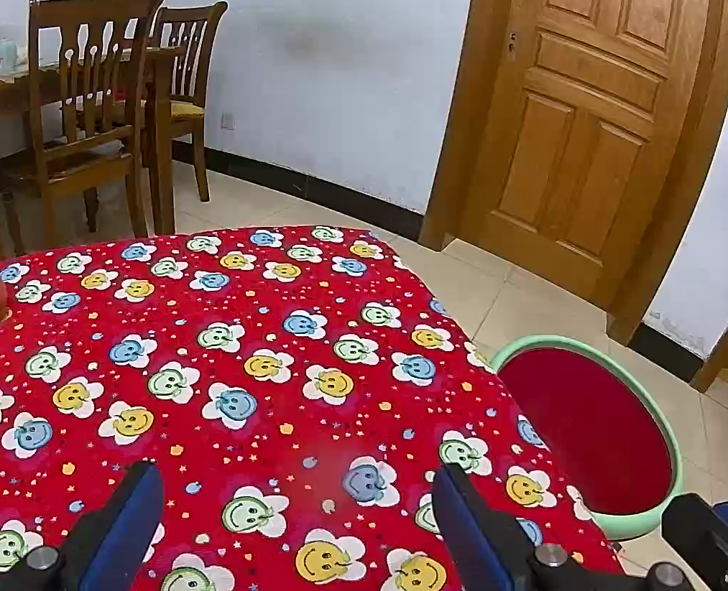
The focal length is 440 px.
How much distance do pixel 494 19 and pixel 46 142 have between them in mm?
1567

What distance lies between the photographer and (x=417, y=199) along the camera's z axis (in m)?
1.826

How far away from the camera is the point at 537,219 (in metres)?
1.785

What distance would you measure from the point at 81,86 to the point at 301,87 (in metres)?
1.078

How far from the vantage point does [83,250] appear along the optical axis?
0.418 m

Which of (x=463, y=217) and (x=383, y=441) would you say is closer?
(x=383, y=441)

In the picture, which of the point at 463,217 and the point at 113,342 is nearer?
the point at 113,342

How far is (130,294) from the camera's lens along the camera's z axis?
14.48 inches

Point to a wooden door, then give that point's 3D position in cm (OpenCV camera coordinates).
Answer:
(587, 70), at (89.9, -90.3, 142.0)

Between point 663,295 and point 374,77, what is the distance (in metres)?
1.406

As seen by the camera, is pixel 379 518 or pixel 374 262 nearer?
pixel 379 518

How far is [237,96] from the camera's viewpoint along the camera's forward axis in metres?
1.992

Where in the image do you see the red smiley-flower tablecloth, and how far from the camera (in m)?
[235,416], 0.276 m

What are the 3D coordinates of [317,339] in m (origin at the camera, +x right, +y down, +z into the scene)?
(-0.038, 0.036, 0.361)

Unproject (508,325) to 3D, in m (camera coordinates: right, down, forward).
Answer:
(0.513, 0.096, 1.508)

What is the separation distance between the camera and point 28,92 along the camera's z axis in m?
0.807

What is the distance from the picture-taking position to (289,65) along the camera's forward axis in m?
1.800

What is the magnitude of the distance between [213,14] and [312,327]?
1.701m

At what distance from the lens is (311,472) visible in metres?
0.252
